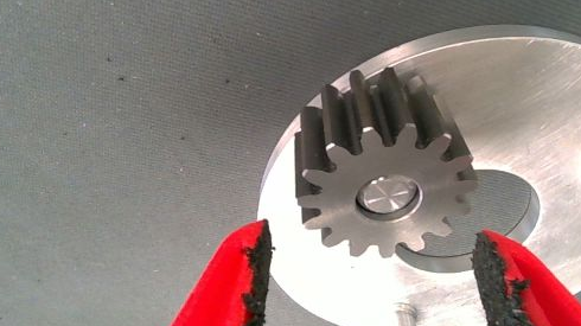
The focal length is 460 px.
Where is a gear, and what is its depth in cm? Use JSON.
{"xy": [384, 166], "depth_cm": 9.7}
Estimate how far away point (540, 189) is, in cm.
14.4
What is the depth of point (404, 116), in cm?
9.3
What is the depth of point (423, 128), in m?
0.099
